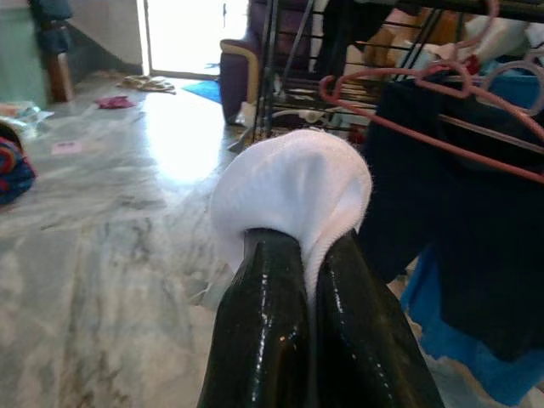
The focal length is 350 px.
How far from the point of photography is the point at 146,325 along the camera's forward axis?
92.1 cm

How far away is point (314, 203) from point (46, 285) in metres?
1.145

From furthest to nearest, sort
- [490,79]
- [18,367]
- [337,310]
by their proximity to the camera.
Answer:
[18,367] → [490,79] → [337,310]

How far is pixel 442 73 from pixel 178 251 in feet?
3.109

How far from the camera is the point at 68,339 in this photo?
863 mm

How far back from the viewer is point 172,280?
41.58 inches

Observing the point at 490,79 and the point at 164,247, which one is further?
the point at 164,247

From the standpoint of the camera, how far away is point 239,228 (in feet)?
0.288

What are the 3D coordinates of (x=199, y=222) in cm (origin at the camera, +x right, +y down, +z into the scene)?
(-28.4, 7.3, 129.8)

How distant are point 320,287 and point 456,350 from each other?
0.934 meters

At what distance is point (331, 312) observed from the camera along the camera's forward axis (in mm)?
62

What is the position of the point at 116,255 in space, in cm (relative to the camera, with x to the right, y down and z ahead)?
(-50.9, 17.0, 110.8)

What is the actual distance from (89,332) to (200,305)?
28.6 centimetres

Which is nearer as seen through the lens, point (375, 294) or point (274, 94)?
point (375, 294)

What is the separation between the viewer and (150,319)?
93.6 centimetres

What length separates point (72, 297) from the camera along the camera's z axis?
95.8cm

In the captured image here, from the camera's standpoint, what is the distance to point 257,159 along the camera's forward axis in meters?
0.082

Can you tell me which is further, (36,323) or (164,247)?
(164,247)

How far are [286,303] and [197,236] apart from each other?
3.956ft

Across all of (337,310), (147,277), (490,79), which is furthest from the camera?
(147,277)

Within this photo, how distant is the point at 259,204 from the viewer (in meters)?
0.081

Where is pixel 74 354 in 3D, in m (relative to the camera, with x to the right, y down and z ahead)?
(-0.489, 0.372, 0.838)
